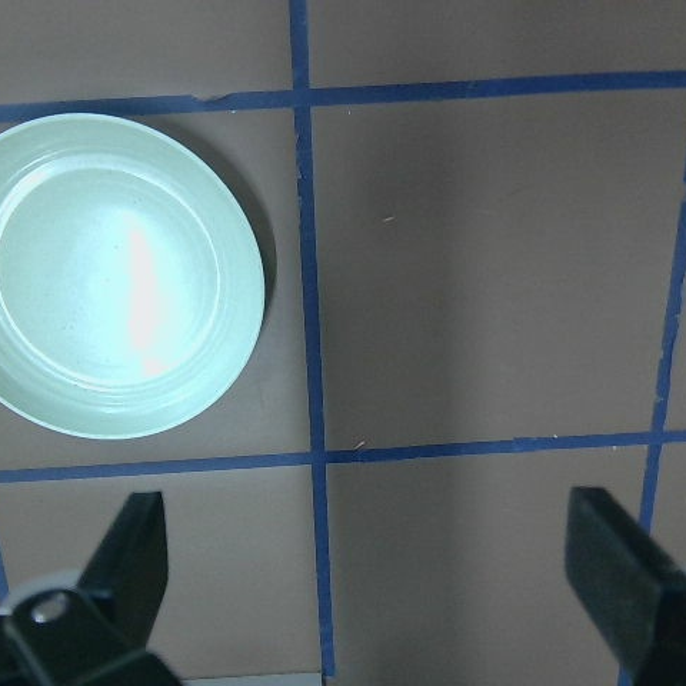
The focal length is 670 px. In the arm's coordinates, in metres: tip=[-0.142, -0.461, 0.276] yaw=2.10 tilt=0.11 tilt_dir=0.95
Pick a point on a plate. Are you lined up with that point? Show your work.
Plate: at (97, 277)
Spot straight below the gripper: (324, 268)
Gap right in the picture ≈ -0.143 m
Gap up in the picture ≈ -0.001 m
Picture right, in the arm's axes = (cos(yaw), sin(yaw)) = (cos(2.10), sin(2.10)) = (-0.505, 0.863)
Picture up, in the arm's axes = (-sin(yaw), cos(yaw)) = (-0.863, -0.505)
Move = gap right × picture right + gap up × picture up = -0.143 × (-0.505, 0.863) + (-0.001) × (-0.863, -0.505) = (0.073, -0.123) m
New position = tip + move = (-0.142, -0.461) + (0.073, -0.123) = (-0.069, -0.584) m
Distance to move = √(0.073² + (-0.123)²) = 0.143 m
Lined up (within 0.02 m)? 0.143 ≥ 0.02, so no
